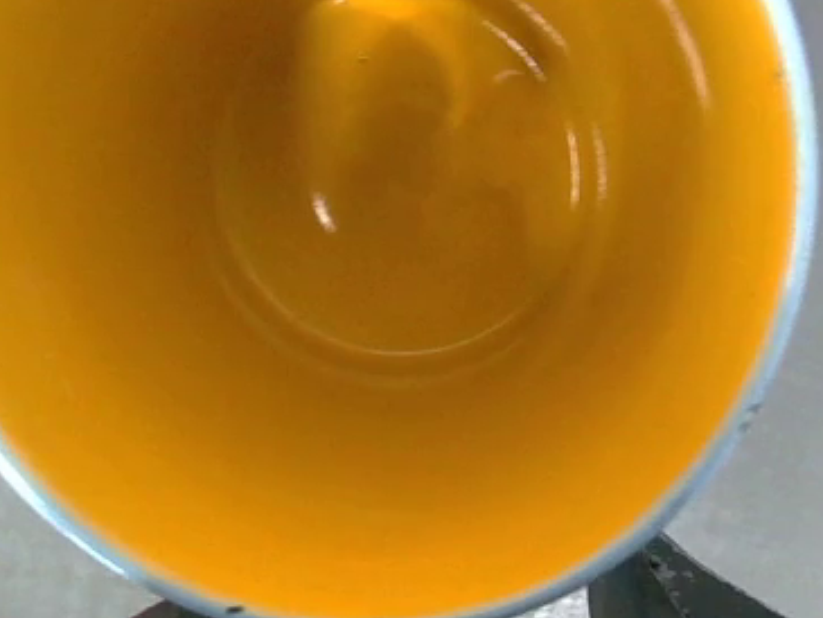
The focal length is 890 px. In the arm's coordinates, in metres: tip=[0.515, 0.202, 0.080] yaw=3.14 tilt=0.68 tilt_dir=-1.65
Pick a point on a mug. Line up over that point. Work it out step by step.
Mug: at (346, 195)
Going straight down, the gripper lands at: (455, 428)
Error right in the picture ~ -0.021 m
Error up in the picture ~ 0.051 m
Picture right, in the arm's axes = (cos(yaw), sin(yaw)) = (cos(3.14), sin(3.14)) = (-1.000, 0.002)
Picture up, in the arm's axes = (-sin(yaw), cos(yaw)) = (-0.002, -1.000)
Move = error right * picture right + error up * picture up = -0.021 * (-1.000, 0.002) + 0.051 * (-0.002, -1.000) = (0.021, -0.051) m
New position = tip + move = (0.515, 0.202) + (0.021, -0.051) = (0.536, 0.151) m
Distance to move = sqrt(0.021**2 + (-0.051)**2) = 0.055 m
Lined up before moving (within 0.02 m)? 0.055 >= 0.02, so no
